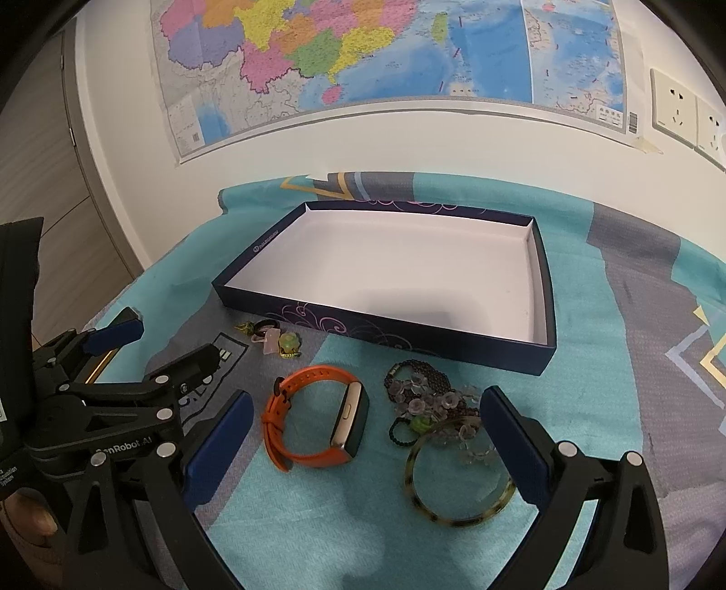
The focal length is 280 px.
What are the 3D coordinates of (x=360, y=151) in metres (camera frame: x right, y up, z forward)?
(-0.006, 0.246, 0.369)

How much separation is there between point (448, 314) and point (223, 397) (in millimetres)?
188

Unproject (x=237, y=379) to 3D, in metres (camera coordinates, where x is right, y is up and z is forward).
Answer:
(-0.100, -0.052, 0.199)

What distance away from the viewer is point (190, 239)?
1.441ft

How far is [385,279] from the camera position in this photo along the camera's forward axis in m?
0.255

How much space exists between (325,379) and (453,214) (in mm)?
230

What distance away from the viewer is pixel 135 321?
0.170 metres

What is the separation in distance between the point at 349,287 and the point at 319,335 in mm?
57

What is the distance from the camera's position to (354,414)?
0.472ft

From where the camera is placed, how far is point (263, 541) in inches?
4.35

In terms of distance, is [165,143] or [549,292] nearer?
[549,292]

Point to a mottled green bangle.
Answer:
(458, 476)

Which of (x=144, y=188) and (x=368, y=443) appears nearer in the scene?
(x=368, y=443)

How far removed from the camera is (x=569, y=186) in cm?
26.2

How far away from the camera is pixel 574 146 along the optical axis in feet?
0.737

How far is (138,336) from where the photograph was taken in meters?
0.174

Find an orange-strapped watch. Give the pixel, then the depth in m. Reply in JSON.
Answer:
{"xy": [317, 420], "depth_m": 0.168}

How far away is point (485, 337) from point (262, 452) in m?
0.157

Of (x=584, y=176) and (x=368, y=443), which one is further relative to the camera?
(x=584, y=176)
